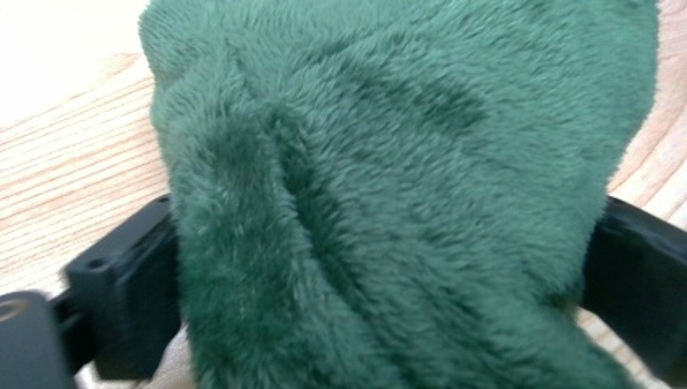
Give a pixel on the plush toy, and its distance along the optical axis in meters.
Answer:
(405, 187), 0.052 meters

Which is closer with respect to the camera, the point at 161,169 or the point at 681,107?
the point at 161,169

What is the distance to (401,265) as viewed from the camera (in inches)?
1.79

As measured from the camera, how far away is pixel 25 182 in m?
0.108

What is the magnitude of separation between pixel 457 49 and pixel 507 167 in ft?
0.067

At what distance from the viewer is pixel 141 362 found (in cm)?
6.3

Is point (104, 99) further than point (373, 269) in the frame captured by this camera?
Yes

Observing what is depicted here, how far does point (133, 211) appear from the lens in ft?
0.353

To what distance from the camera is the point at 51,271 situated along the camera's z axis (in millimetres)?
98

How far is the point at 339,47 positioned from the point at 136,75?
103 millimetres

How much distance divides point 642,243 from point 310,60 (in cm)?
6.9

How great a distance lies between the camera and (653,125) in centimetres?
14.8

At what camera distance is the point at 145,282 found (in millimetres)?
63

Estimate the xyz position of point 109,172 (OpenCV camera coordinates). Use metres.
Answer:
(-0.075, -0.007, 0.112)

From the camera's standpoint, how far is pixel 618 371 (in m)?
0.046

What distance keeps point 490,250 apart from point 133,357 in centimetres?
6.2

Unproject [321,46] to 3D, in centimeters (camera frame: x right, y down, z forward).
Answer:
(-0.3, -2.4, 5.8)

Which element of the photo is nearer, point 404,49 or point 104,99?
point 404,49
